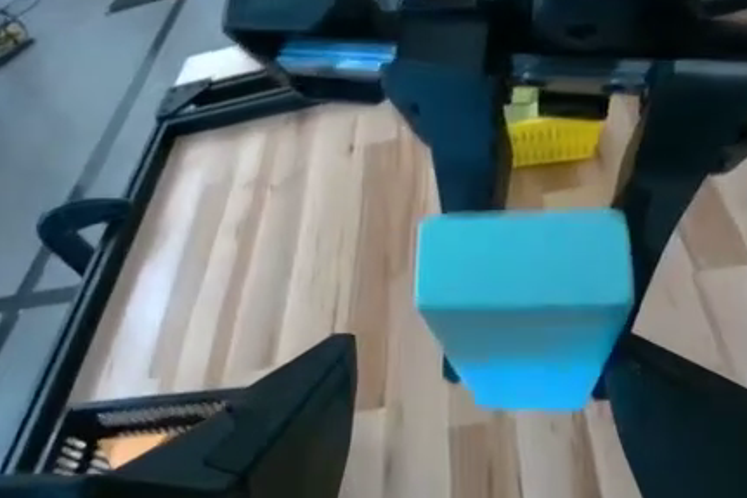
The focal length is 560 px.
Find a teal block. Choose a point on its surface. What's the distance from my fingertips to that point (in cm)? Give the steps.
Where the fingertips would meet: at (489, 362), depth ≈ 11.0 cm
Teal block: at (524, 283), depth ≈ 7.7 cm
Ahead = object depth − fingertip depth = 7.7 − 11.0 = -3.3 cm
Right of the fingertips ≈ 0.2 cm
Down from the fingertips ≈ -1.6 cm
Total distance = √(ahead² + right² + down²) = √((-3.3)² + 0.2² + (-1.6)²) = 3.7 cm
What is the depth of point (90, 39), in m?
3.46
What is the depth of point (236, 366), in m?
0.44
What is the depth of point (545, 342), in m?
0.09
